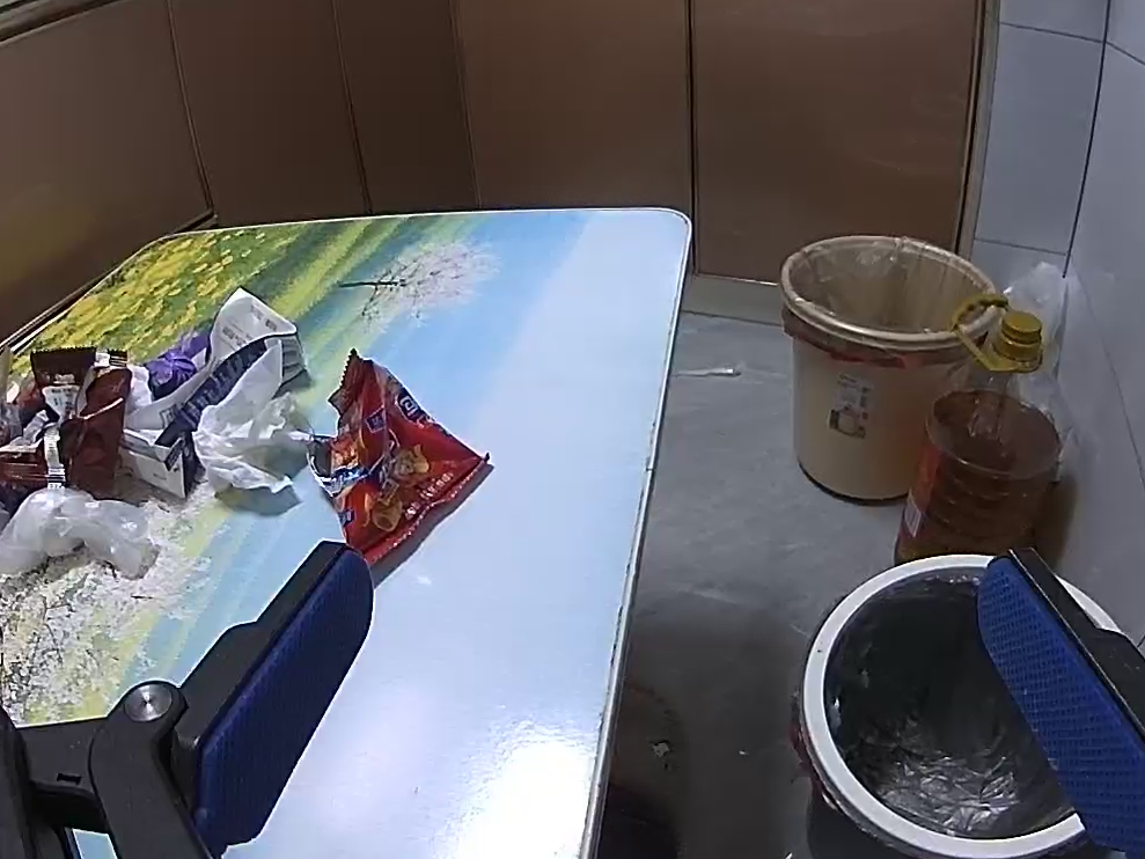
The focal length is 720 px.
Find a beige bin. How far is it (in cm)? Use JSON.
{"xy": [874, 366], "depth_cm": 77.8}
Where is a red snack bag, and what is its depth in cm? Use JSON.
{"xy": [398, 465], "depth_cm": 28.8}
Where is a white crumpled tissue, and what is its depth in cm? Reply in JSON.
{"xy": [248, 441], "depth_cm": 29.7}
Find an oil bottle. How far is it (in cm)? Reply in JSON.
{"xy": [988, 460], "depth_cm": 66.2}
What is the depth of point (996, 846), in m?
0.306
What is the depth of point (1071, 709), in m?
0.072
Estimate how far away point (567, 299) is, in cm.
46.0
